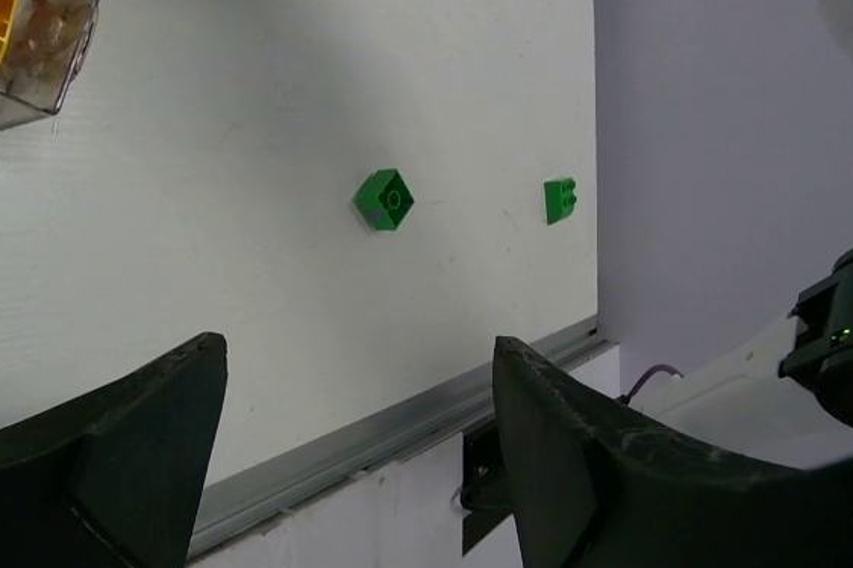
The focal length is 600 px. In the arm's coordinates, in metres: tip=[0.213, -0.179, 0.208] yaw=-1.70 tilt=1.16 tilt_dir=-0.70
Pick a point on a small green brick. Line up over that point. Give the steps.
Small green brick: at (384, 200)
Going straight down, the gripper lands at: (42, 314)
Gap right in the picture ≈ 0.218 m
Gap up in the picture ≈ 0.072 m
Picture right, in the arm's axes = (cos(yaw), sin(yaw)) = (cos(-1.70), sin(-1.70)) = (-0.129, -0.992)
Picture up, in the arm's axes = (-sin(yaw), cos(yaw)) = (0.992, -0.129)
Move = gap right × picture right + gap up × picture up = 0.218 × (-0.129, -0.992) + 0.072 × (0.992, -0.129) = (0.043, -0.226) m
Goal = tip + move = (0.213, -0.179) + (0.043, -0.226) = (0.256, -0.405) m
Length of the move = √(0.043² + (-0.226)²) = 0.230 m
Lined up already (within 0.02 m)? 0.230 ≥ 0.02, so no
